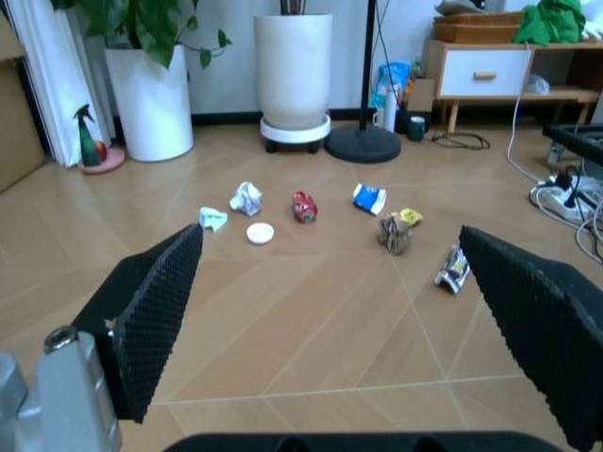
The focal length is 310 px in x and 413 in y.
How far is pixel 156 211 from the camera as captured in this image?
119.3 centimetres

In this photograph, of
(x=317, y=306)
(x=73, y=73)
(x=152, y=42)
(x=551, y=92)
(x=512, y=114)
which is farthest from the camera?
(x=512, y=114)

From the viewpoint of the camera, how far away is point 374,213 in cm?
115.6

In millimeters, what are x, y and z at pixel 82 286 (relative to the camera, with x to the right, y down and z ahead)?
(-633, 129, 877)

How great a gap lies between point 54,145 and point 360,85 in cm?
173.8

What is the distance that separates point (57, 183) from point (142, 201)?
0.494 meters

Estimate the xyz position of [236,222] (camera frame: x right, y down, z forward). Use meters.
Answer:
(-0.233, -0.014, 1.124)

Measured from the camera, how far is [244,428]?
58.3 cm

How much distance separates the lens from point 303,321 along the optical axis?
2.559 feet

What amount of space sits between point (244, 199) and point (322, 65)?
0.688 meters

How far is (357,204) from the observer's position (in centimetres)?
120.8

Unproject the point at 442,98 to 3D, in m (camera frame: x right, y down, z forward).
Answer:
(0.823, -0.557, 1.730)

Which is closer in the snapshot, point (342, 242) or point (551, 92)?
point (342, 242)

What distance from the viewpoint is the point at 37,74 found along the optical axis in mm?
1363

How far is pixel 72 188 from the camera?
134.3 cm

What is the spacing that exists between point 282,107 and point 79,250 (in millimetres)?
962

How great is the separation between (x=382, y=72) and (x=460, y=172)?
0.755m

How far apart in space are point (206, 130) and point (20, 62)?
2.951ft

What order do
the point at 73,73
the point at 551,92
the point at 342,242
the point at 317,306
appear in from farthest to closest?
1. the point at 551,92
2. the point at 73,73
3. the point at 342,242
4. the point at 317,306

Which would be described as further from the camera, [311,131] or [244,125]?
[244,125]

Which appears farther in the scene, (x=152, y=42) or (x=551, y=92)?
(x=551, y=92)

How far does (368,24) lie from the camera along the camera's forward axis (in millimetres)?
1466

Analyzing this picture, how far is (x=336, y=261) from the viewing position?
0.953 metres
